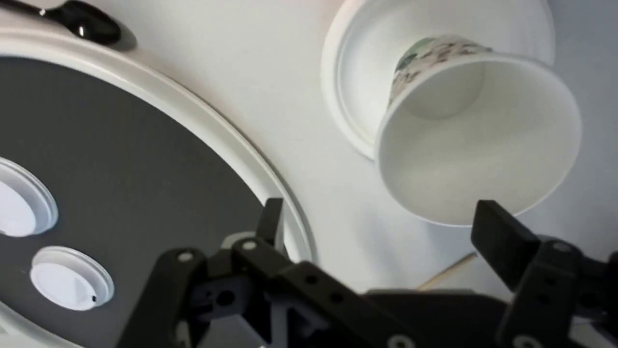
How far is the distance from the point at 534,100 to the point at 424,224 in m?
0.175

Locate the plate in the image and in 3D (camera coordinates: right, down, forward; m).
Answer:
(355, 92), at (0.034, -0.063, 0.269)

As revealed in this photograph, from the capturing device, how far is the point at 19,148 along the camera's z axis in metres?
0.325

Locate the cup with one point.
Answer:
[477,145]

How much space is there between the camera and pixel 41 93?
0.955ft

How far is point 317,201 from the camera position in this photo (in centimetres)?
33.2

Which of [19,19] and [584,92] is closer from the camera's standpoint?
[584,92]

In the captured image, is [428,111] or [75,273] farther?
[75,273]

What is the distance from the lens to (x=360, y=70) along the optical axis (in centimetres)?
26.1

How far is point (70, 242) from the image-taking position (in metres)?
0.384

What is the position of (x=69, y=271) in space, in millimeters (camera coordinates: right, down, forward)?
(-263, 105, 387)

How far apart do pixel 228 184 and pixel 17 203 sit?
0.209 m

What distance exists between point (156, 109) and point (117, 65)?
0.041 meters

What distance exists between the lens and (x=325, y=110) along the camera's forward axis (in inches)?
11.18

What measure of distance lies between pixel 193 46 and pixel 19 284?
0.396m

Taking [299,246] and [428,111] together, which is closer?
[428,111]

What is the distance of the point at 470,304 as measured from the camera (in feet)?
0.302

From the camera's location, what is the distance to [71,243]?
15.16 inches

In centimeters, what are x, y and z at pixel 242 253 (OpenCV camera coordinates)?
(-2.2, 2.4, 11.1)
